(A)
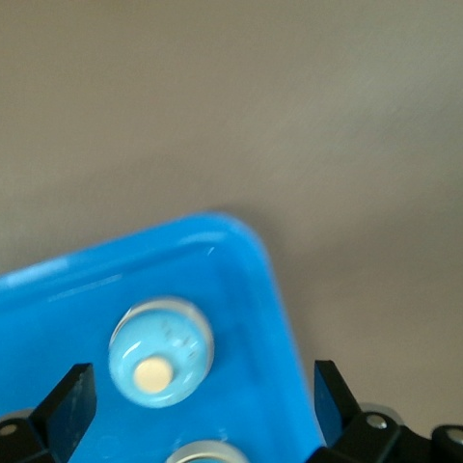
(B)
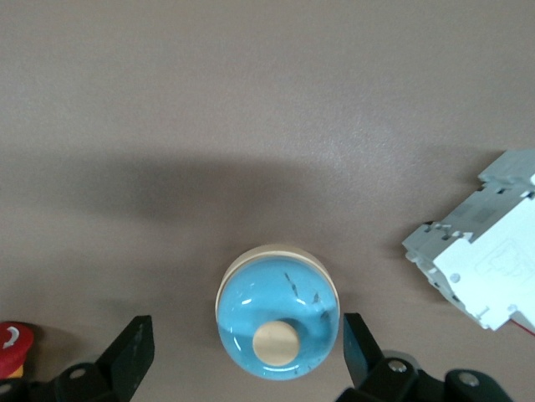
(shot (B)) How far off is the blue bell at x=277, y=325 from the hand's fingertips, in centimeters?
3.2
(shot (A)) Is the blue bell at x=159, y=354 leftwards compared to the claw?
Yes
